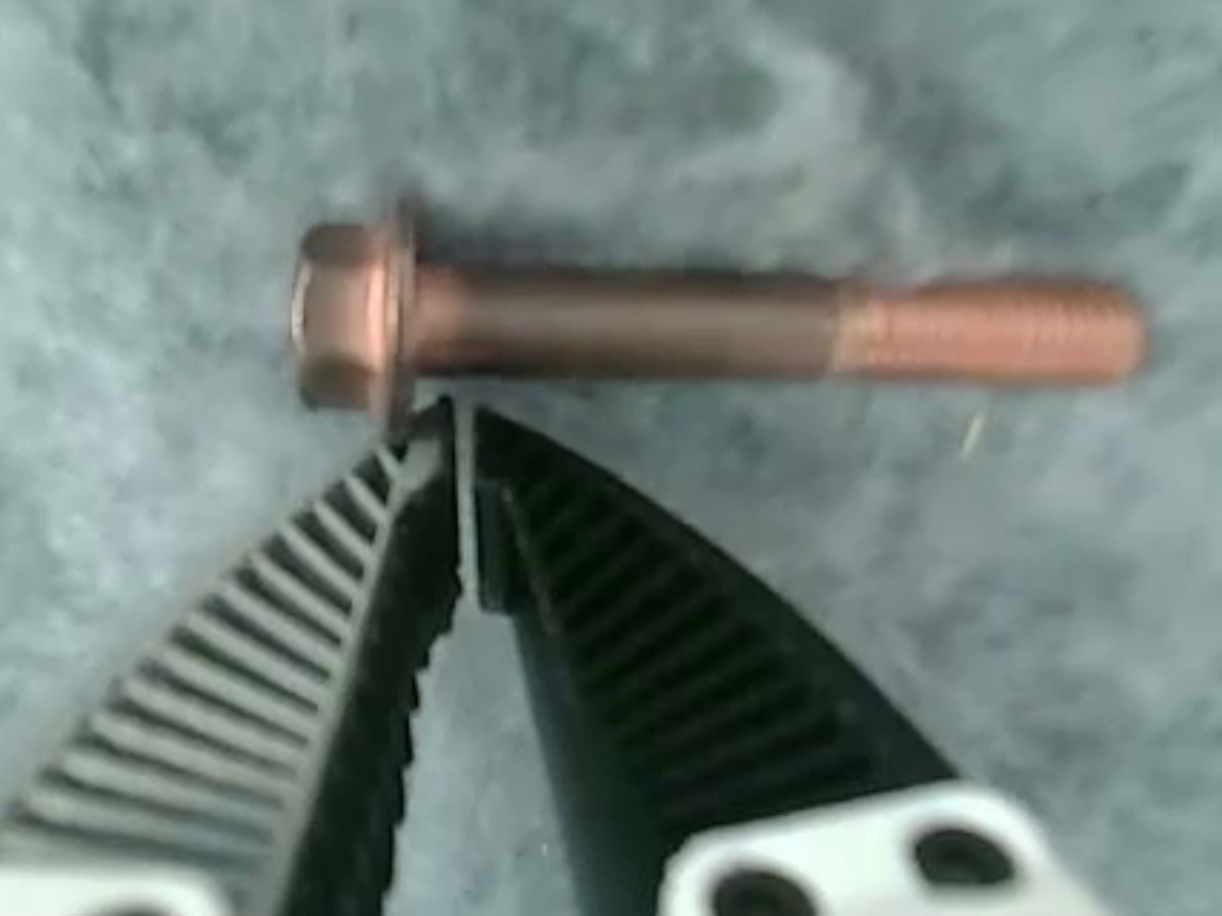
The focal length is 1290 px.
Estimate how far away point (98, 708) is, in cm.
9.0
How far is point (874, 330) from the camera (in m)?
0.118
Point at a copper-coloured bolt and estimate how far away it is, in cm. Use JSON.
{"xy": [679, 324], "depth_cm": 11.6}
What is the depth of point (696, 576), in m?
0.104
